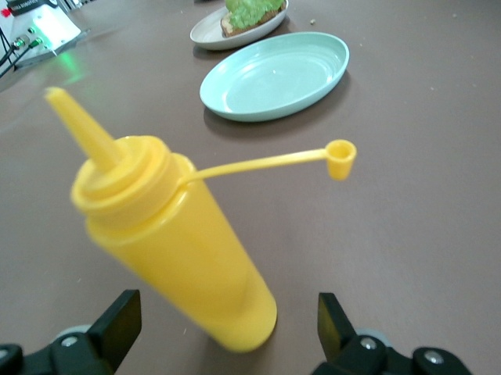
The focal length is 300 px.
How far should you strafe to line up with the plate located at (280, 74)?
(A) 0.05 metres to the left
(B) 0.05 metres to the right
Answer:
B
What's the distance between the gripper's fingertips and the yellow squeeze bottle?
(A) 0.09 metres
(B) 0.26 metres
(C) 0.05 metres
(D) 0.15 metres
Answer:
A
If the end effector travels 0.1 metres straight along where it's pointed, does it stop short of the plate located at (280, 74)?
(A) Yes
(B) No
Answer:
A
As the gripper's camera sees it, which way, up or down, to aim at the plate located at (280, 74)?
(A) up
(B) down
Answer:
A
